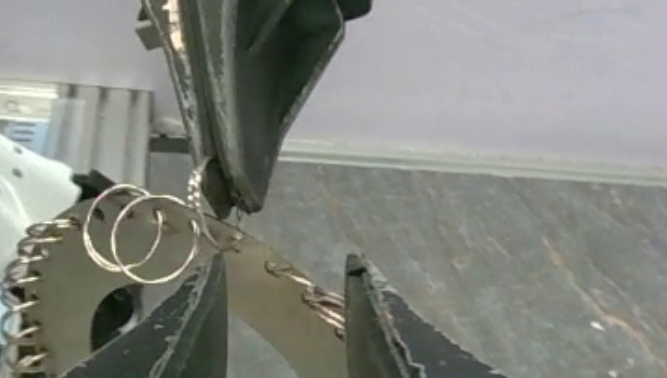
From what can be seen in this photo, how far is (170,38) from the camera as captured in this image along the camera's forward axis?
7.74 inches

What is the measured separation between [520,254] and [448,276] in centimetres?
8.3

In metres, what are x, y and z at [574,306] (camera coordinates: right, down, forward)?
(0.207, 0.101, 0.705)

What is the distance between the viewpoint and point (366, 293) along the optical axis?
12.5 centimetres

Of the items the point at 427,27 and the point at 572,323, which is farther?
the point at 427,27

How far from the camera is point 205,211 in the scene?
20.1cm

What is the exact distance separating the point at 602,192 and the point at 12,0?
59.9 cm

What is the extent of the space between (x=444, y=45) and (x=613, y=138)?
25.3 cm

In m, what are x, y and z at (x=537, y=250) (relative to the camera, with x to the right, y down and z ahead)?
(0.185, 0.056, 0.744)

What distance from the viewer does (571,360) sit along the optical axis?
0.660 m

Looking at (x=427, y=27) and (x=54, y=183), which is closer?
(x=54, y=183)

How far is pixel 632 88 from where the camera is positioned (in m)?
0.869

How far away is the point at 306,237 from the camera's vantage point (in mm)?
697

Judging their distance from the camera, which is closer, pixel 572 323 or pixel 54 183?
pixel 54 183

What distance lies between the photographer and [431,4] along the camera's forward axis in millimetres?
760

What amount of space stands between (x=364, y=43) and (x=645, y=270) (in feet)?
1.108

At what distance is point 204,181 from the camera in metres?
0.194
